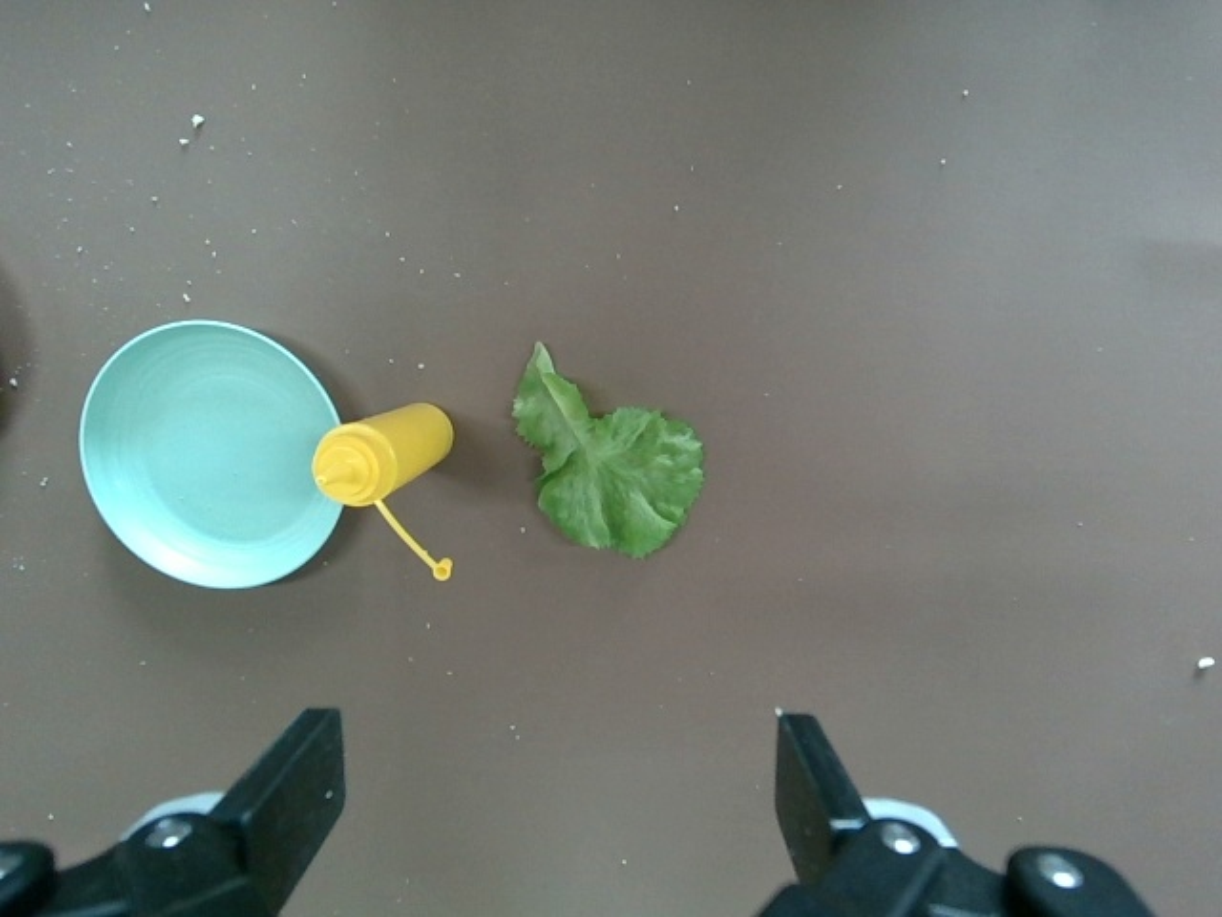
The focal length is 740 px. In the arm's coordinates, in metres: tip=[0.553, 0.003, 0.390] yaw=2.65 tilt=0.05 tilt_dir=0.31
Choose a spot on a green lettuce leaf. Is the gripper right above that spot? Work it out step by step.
Green lettuce leaf: pixel (621, 482)
Spot straight below the gripper: (615, 463)
Gap right in the image: about 0.004 m
Gap up in the image: about -0.014 m
Image right, in the arm's axes = (cos(yaw), sin(yaw)) = (cos(2.65), sin(2.65)) = (-0.882, 0.472)
Image up, in the arm's axes = (-sin(yaw), cos(yaw)) = (-0.472, -0.882)
Move = gap right * image right + gap up * image up = 0.004 * (-0.882, 0.472) + (-0.014) * (-0.472, -0.882) = (0.003, 0.014) m
Target = tip + move = (0.553, 0.003) + (0.003, 0.014) = (0.556, 0.017) m
Distance to move = sqrt(0.003^2 + 0.014^2) = 0.014 m
Lined up (within 0.02 m)? 0.014 < 0.02, so yes
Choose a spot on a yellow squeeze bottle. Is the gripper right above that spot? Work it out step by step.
Yellow squeeze bottle: pixel (371, 457)
Spot straight below the gripper: (615, 463)
Gap right in the image: about -0.130 m
Gap up in the image: about 0.026 m
Image right, in the arm's axes = (cos(yaw), sin(yaw)) = (cos(2.65), sin(2.65)) = (-0.882, 0.472)
Image up, in the arm's axes = (-sin(yaw), cos(yaw)) = (-0.472, -0.882)
Move = gap right * image right + gap up * image up = -0.130 * (-0.882, 0.472) + 0.026 * (-0.472, -0.882) = (0.102, -0.084) m
Target = tip + move = (0.553, 0.003) + (0.102, -0.084) = (0.655, -0.081) m
Distance to move = sqrt(0.102^2 + (-0.084)^2) = 0.132 m
Lined up (within 0.02 m)? 0.132 >= 0.02, so no
